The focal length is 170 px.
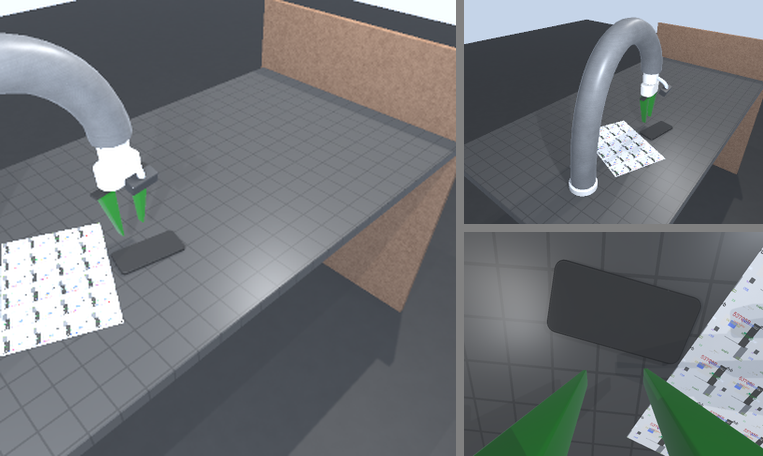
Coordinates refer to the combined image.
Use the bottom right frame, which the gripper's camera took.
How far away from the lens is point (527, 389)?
205 millimetres

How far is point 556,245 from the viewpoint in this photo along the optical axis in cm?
16.8

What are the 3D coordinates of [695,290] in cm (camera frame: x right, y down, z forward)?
(8.0, -5.2, 17.0)

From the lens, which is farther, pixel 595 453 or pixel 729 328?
pixel 595 453

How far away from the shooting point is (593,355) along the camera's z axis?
19.1 centimetres

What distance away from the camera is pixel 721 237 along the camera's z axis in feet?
0.53

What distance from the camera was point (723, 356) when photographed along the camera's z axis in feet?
0.60

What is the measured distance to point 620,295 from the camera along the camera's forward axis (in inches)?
6.58

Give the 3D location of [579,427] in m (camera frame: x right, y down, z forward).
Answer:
(-0.045, 0.111, 0.214)

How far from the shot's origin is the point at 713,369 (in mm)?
187

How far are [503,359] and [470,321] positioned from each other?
5.3 cm

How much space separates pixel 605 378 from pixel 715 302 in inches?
5.52

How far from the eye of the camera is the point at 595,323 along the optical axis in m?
0.17

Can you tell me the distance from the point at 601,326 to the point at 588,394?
3.40 inches

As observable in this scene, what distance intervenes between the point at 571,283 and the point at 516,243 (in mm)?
65

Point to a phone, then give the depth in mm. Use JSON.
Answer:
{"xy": [621, 312], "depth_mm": 171}
